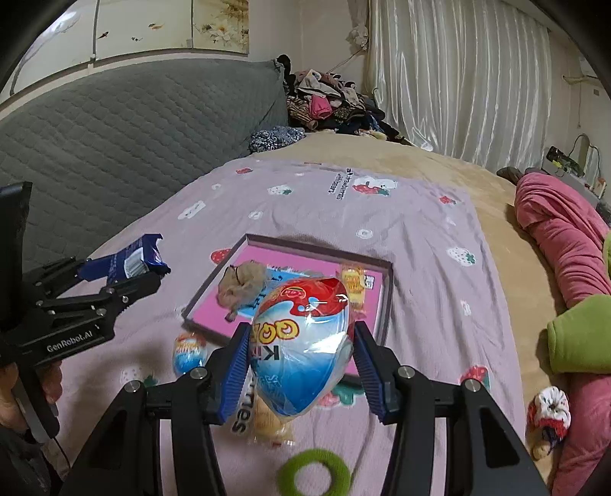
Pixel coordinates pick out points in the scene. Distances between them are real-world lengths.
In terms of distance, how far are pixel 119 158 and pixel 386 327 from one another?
886 mm

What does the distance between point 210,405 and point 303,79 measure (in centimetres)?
215.0

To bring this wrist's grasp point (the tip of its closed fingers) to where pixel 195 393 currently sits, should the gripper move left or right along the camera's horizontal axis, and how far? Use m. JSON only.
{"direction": "left", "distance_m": 0.038}

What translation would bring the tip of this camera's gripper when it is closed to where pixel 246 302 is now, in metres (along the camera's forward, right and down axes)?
(0.248, -0.095, 0.022)

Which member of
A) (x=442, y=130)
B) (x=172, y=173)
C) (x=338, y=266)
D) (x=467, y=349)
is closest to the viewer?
(x=467, y=349)

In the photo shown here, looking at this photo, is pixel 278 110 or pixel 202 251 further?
pixel 278 110

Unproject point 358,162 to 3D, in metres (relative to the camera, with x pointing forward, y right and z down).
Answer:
(0.926, 0.240, -0.453)

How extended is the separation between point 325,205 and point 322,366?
56.5 cm

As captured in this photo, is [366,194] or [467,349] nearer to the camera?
[467,349]

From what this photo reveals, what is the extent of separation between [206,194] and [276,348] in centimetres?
72.3

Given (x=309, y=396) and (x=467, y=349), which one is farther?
(x=467, y=349)

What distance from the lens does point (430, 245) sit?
0.475m

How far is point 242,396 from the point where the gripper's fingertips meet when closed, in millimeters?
212

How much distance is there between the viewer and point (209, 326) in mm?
354

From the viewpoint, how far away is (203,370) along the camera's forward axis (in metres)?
0.078

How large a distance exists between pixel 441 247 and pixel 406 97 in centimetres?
211.2

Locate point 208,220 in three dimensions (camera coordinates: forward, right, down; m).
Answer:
(0.581, -0.252, -0.124)

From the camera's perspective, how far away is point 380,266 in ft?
1.393

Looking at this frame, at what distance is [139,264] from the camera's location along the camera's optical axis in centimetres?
15.7

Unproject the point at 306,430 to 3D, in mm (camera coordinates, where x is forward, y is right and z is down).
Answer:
(233, 3, 197)

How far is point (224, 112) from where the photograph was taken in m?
0.937

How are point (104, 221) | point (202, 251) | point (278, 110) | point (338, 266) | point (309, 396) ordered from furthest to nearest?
point (278, 110)
point (104, 221)
point (202, 251)
point (338, 266)
point (309, 396)

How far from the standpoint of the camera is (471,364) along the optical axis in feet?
0.877

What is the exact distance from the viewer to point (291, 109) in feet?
4.849

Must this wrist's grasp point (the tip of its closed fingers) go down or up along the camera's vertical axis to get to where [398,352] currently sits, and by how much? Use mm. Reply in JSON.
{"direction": "down", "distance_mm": 90}

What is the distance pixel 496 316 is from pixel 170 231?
777 mm

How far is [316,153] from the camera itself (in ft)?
3.394
